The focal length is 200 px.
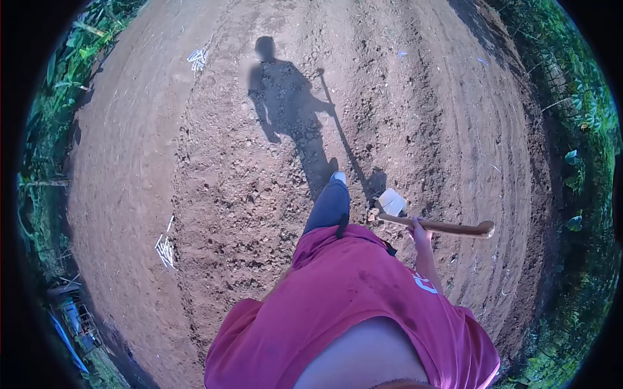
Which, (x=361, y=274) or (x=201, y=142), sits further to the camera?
(x=201, y=142)

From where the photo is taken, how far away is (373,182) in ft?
4.400

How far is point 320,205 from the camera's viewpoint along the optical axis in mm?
757

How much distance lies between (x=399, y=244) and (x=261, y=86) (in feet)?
5.439

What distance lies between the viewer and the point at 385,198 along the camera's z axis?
123.0 centimetres

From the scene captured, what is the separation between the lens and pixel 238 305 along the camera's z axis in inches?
14.69

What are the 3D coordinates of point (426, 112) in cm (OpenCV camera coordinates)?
(85.4, -71.1, 137.6)

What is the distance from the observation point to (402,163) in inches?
56.08

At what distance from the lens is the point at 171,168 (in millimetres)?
1468

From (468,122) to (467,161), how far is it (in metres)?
0.382

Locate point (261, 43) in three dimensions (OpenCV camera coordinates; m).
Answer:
(-0.557, -1.412, 1.332)

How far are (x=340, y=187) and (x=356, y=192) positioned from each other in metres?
0.576

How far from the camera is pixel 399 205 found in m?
1.207

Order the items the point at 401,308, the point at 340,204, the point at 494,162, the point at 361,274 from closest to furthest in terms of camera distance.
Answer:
the point at 401,308, the point at 361,274, the point at 340,204, the point at 494,162

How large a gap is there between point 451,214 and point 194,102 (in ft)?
7.526

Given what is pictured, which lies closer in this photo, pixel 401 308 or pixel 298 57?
pixel 401 308

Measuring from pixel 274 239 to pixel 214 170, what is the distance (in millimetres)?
747

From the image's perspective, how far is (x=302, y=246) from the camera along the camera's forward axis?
1.868 feet

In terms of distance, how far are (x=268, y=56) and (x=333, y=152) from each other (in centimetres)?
104.2

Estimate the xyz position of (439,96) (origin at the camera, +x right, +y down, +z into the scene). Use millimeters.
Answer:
(978, -858, 1302)

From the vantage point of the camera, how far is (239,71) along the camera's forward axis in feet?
4.606

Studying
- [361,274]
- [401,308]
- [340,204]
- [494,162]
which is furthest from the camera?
[494,162]

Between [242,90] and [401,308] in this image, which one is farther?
[242,90]
